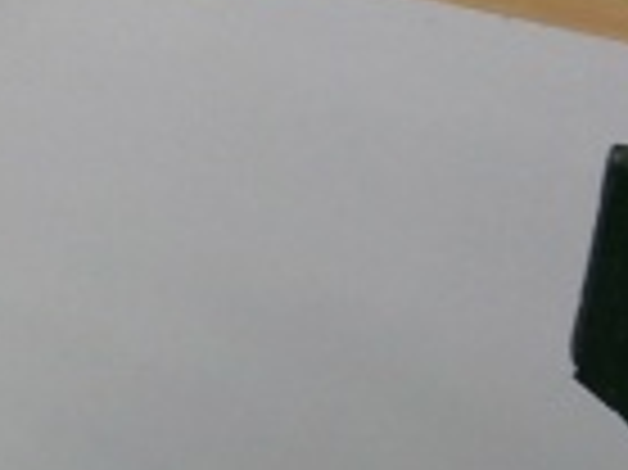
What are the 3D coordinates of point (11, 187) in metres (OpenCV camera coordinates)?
(-0.103, -0.015, 0.325)

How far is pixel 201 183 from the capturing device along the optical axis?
33.7 cm

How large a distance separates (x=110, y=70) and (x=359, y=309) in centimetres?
14.7

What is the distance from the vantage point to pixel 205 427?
26.7 cm

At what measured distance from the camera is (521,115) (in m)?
0.381

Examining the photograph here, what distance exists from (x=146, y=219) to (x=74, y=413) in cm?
7.8

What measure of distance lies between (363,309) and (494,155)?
0.294 feet

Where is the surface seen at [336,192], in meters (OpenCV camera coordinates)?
(0.006, -0.015, 0.340)

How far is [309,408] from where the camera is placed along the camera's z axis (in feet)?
0.904

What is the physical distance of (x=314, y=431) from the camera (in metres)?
0.271

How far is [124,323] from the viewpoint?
28.8cm

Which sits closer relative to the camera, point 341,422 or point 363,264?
point 341,422

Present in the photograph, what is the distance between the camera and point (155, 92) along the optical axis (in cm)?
37.1

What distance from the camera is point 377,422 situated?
0.904 feet

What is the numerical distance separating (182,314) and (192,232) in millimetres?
35

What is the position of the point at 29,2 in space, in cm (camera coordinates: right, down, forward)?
(-12.3, -10.2, 41.1)

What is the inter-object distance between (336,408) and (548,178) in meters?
0.124

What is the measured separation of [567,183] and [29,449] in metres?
0.199

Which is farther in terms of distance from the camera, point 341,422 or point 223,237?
point 223,237

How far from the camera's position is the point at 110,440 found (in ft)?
0.852
